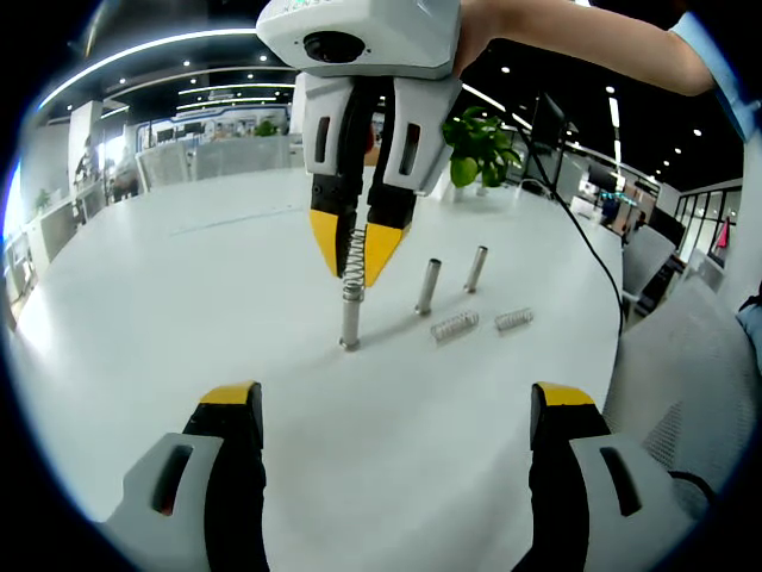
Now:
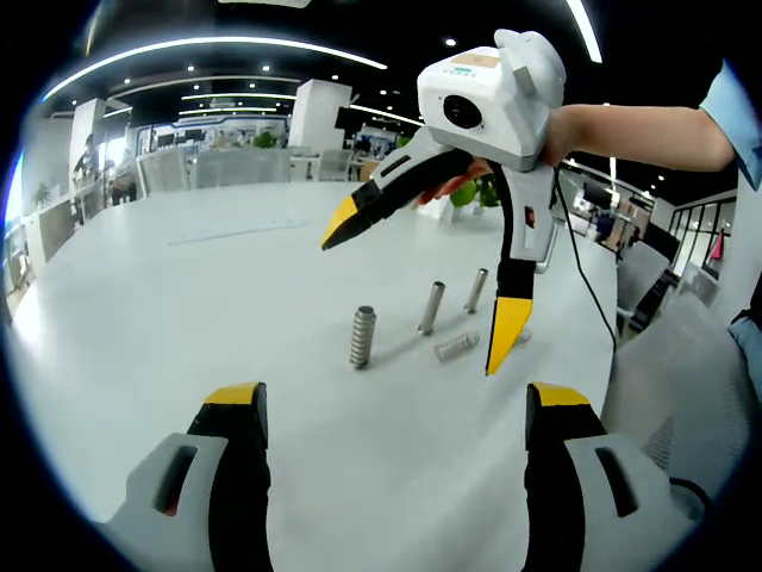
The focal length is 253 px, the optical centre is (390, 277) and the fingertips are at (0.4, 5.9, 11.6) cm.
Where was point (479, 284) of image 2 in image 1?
[478, 262]
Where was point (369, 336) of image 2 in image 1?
[360, 315]
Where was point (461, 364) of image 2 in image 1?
[459, 345]
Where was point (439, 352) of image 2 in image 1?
[437, 332]
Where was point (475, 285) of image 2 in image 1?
[475, 263]
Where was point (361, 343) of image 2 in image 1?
[352, 323]
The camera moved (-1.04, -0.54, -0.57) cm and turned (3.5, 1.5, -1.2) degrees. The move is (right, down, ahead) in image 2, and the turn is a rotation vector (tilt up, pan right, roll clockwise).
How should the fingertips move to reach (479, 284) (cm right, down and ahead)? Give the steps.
Same point in image 1: (478, 262)
Lens distortion: small
Without the rotation = (478, 262) rotated by (-3.5, -1.5, 1.2) degrees = (471, 279)
Shift in x = 471 - 479 = -8 px, too small to triangulate
Depth ≈ 28.5 cm
Right of the camera ≈ 10.4 cm
Down from the camera ≈ 0.8 cm
From the fingertips = (right, down, depth) - fingertips = (10.4, 0.8, 28.5) - (0.4, 5.9, 11.6) = (10.0, -5.1, 16.9) cm
Would closing now pinch that exact spot? no
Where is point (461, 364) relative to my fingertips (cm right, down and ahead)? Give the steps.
Same point in image 1: (459, 345)
Lens distortion: small
Without the rotation = (459, 345) rotated by (-3.5, -1.5, 1.2) degrees = (452, 363)
Shift in x = 452 - 461 = -9 px, too small to triangulate
Depth ≈ 22.1 cm
Right of the camera ≈ 6.6 cm
Down from the camera ≈ 8.2 cm
From the fingertips = (right, down, depth) - fingertips = (6.6, 8.2, 22.1) - (0.4, 5.9, 11.6) = (6.2, 2.3, 10.5) cm
Would closing now pinch that exact spot? no
